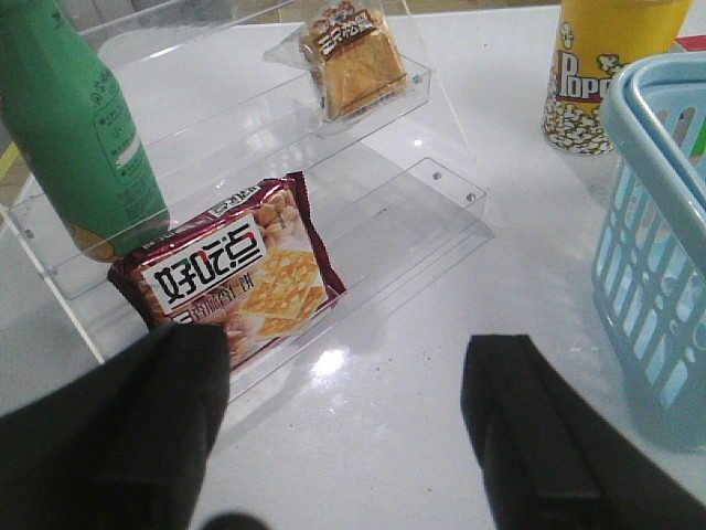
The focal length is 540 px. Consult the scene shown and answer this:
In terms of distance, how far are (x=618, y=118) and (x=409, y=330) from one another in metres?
0.22

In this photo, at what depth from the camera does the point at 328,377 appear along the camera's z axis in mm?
420

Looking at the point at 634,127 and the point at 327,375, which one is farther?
the point at 327,375

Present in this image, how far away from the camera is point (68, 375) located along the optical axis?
435 mm

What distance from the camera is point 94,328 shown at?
1.527 feet

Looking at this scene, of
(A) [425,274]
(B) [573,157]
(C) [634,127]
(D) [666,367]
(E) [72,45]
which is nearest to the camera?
(E) [72,45]

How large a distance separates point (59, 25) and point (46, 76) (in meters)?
0.03

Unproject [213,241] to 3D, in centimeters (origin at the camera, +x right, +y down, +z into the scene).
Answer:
(-9.3, 0.0, 35.8)

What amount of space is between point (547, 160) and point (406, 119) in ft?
0.57

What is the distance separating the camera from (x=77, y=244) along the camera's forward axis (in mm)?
364

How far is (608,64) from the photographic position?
0.51m

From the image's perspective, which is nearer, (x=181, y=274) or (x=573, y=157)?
(x=181, y=274)

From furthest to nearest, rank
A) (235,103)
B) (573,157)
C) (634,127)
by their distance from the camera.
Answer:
1. (235,103)
2. (573,157)
3. (634,127)

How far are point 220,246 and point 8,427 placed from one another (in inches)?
11.51

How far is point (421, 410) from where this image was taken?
39.7 cm

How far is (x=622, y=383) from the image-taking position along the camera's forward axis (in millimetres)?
405

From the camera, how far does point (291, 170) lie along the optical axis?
409mm

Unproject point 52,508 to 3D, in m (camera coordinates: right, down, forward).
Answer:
(-0.036, 0.032, 0.065)

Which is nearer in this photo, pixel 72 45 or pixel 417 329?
pixel 72 45

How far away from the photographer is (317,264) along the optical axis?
1.376ft

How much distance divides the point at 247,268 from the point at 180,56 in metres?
0.54

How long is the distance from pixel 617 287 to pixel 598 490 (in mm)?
371

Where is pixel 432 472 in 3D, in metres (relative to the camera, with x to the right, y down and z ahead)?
(0.053, 0.156, 0.367)
